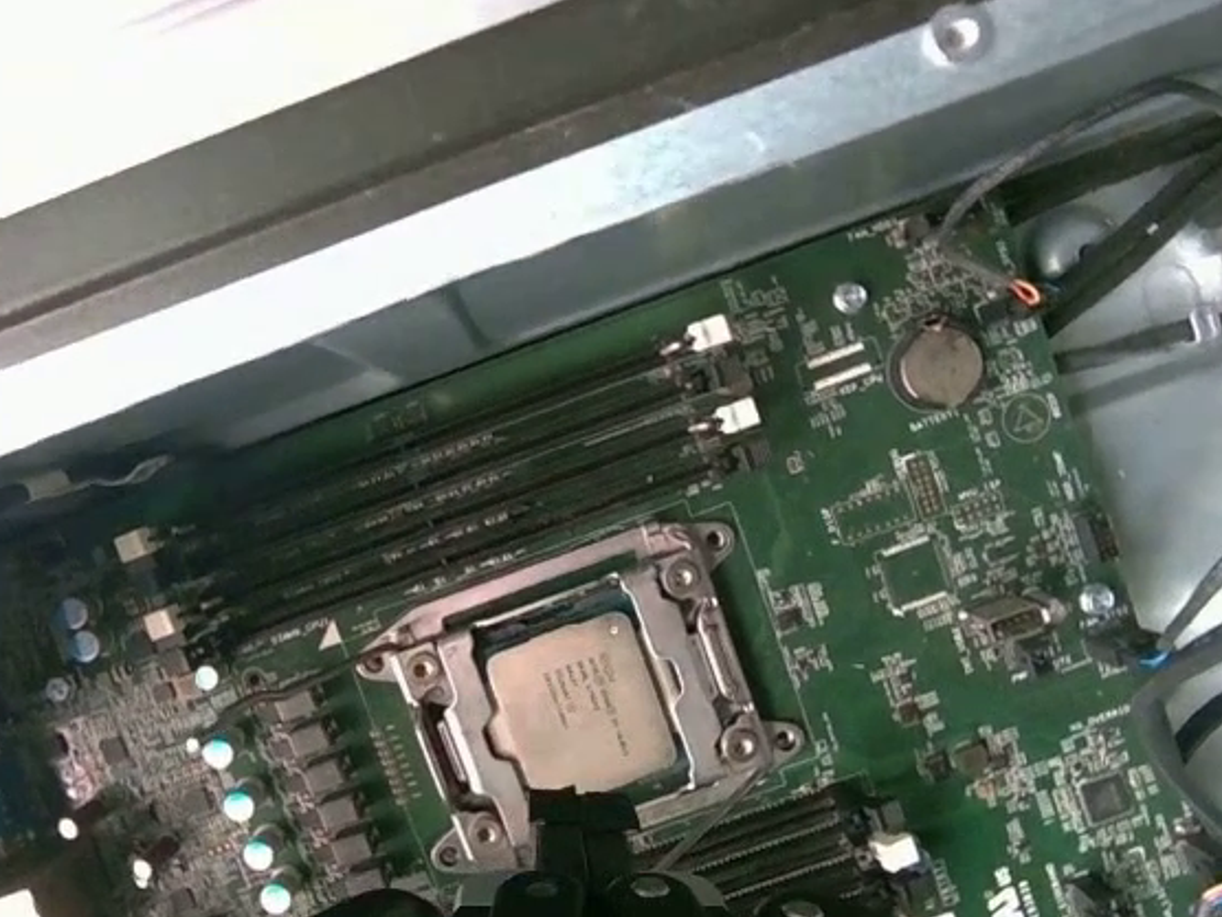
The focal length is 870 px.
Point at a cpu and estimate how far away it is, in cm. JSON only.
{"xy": [579, 706], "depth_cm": 22.2}
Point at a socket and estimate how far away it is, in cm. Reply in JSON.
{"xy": [462, 678], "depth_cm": 22.2}
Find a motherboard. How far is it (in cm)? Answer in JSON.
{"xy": [926, 594], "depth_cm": 22.7}
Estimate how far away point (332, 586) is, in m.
0.229
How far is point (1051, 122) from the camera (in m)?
0.175
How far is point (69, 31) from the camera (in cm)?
24.2
